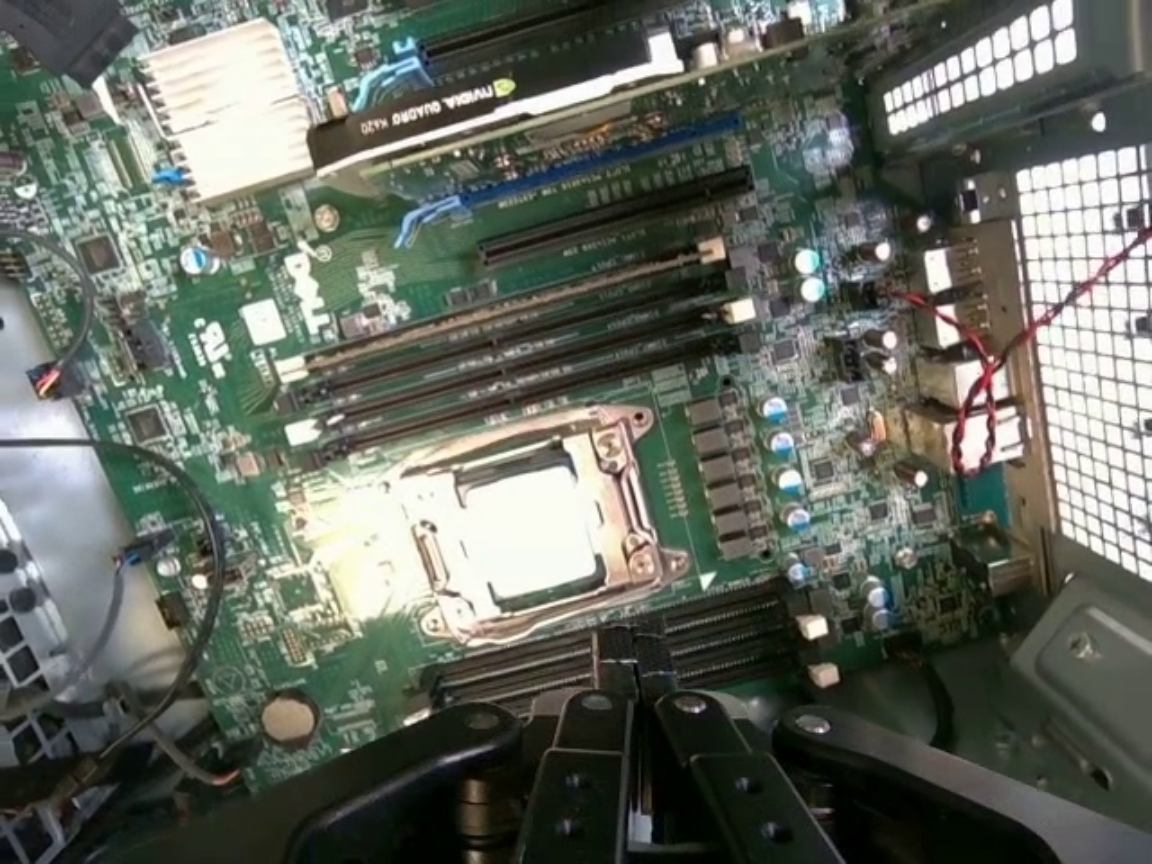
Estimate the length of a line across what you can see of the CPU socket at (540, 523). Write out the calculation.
Actual size ≈ 8.5 cm
Opposite edges: (414, 555), (643, 498)
Size in pixels = √((643 − 414)² + (555 − 498)²) = 236 px
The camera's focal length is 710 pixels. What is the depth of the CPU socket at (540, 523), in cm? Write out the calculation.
Depth = focal length × actual size / size in pixels = 710 × 8.5 / 236 = 25.6 cm
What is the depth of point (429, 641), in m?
0.270
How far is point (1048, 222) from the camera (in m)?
0.187
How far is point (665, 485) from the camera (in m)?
0.255
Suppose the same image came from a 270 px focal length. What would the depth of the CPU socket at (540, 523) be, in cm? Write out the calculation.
Depth = focal length × actual size / size in pixels = 270 × 8.5 / 236 = 9.7 cm
